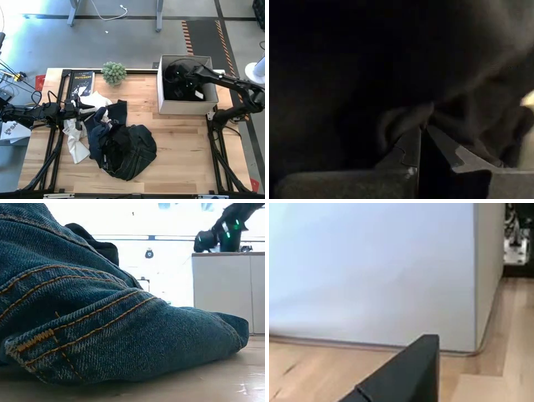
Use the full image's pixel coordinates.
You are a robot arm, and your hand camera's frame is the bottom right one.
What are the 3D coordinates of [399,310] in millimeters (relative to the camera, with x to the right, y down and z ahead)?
(-1, 9, 515)

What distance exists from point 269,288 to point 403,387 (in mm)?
510

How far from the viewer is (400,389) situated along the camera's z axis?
74 millimetres

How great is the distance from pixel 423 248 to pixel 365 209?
75mm

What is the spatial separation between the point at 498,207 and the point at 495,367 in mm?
229

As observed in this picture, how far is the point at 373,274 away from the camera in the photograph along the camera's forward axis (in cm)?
50.3

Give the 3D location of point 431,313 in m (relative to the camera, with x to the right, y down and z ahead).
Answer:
(0.036, 0.012, 0.505)

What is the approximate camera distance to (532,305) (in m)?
0.642

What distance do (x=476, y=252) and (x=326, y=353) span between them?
219 millimetres

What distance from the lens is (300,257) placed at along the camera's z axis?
523mm

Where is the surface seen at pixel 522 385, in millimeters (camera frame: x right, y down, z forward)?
(126, 85, 448)

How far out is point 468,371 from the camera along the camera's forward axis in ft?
1.581

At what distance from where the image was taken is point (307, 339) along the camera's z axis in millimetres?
573

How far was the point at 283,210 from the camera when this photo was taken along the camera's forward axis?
0.503 metres

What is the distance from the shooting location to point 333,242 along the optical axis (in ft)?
1.642

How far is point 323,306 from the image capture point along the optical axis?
54.3 cm

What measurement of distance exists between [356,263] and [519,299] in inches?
11.19

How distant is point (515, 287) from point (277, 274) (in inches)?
14.83
